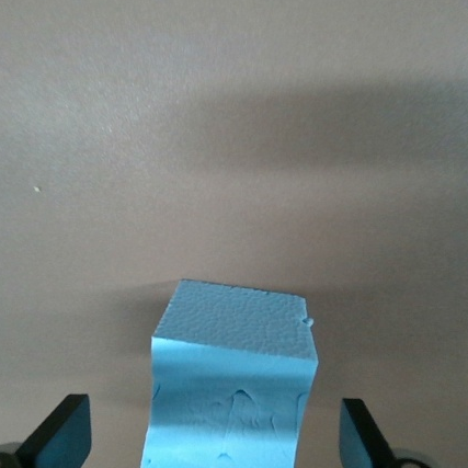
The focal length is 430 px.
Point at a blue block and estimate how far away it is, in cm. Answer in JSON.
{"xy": [232, 347], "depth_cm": 13.9}
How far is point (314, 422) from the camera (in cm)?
21.4
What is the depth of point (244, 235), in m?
0.186
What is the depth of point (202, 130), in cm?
17.4
